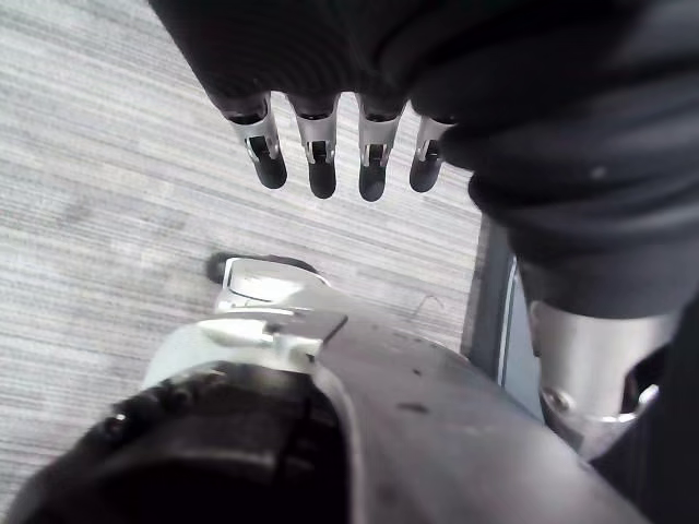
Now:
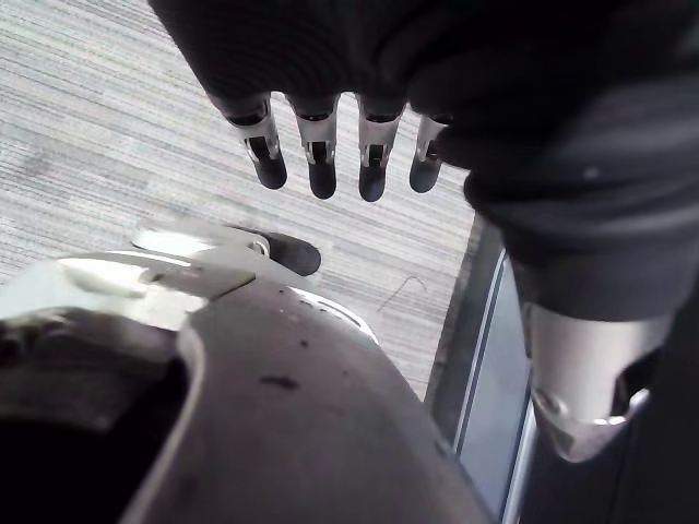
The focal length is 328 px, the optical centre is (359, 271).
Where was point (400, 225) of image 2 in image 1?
[415, 248]
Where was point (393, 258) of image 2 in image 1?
[411, 279]
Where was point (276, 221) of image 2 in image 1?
[304, 251]
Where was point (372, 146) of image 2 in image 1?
on the gripper
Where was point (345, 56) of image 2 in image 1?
on the gripper
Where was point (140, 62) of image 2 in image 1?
[173, 113]
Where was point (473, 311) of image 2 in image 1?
[490, 324]
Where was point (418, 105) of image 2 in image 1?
on the gripper
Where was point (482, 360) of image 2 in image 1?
[505, 368]
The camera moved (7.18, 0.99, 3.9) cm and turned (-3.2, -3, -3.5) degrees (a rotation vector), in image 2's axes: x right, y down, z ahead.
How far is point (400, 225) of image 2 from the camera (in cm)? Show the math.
Match in image 1: (415, 248)
Lens distortion: small
Corrected for the turn = (415, 248) rotated by (3.2, 3, 3.5) degrees = (435, 233)
Disparity in x = 435 − 400 = 35 px
Pixels from centre = 435 − 359 = 76 px
Depth = (focal length × move right − pixels from centre × move ahead) ÷ disparity = (328 × 7.18 − 76 × 3.9) ÷ 35 = (2355.04 − 296.4) ÷ 35 = 2058.64 ÷ 35 = 58.8 cm
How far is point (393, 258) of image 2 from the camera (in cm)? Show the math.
Match in image 1: (411, 279)
Lens distortion: small
Corrected for the turn = (411, 279) rotated by (3.2, 3, 3.5) degrees = (429, 264)
Disparity in x = 429 − 393 = 36 px
Pixels from centre = 429 − 359 = 70 px
Depth = (focal length × move right − pixels from centre × move ahead) ÷ disparity = (328 × 7.18 − 70 × 3.9) ÷ 36 = (2355.04 − 273) ÷ 36 = 2082.04 ÷ 36 = 57.8 cm
